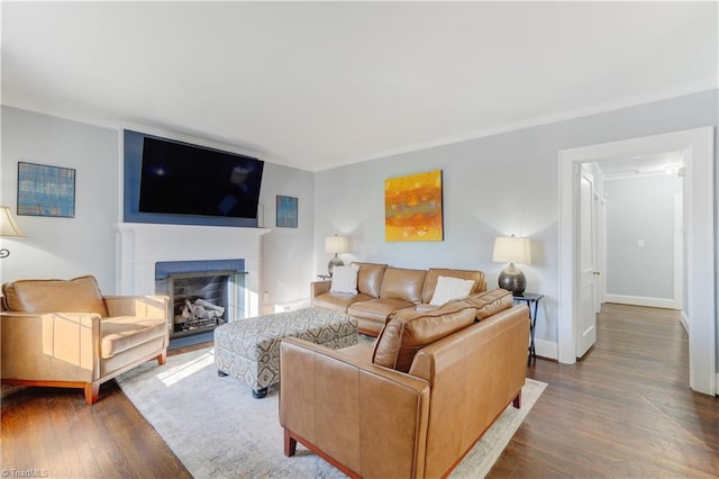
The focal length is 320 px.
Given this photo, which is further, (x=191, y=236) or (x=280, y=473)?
(x=191, y=236)

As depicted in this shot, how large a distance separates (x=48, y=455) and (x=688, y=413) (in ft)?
13.5

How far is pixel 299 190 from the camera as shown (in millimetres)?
5516

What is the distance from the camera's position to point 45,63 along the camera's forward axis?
2385 mm

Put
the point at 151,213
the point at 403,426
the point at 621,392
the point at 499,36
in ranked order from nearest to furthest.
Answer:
the point at 403,426 < the point at 499,36 < the point at 621,392 < the point at 151,213

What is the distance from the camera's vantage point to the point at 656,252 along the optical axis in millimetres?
5941

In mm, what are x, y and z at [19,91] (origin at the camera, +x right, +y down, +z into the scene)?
(-2991, -1300, 2838)

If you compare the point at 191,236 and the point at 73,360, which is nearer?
the point at 73,360

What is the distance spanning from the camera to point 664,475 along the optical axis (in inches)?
66.6

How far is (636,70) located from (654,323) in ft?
13.4

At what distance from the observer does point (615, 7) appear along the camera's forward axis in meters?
1.80

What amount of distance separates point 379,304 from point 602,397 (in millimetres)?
2174

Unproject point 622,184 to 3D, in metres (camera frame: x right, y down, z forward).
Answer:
(5.14, -1.06, 6.29)

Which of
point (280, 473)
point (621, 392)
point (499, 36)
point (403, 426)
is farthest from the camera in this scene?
point (621, 392)

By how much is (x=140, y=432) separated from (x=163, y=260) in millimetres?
2152

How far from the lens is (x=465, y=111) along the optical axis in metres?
3.28

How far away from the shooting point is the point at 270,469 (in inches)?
67.2

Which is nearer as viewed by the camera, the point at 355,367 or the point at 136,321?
the point at 355,367

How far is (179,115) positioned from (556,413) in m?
4.29

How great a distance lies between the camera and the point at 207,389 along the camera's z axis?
263 cm

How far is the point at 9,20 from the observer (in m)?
1.91

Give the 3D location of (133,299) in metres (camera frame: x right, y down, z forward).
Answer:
(-2.23, 0.59, 3.17)

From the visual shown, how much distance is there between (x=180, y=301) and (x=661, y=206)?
811 centimetres
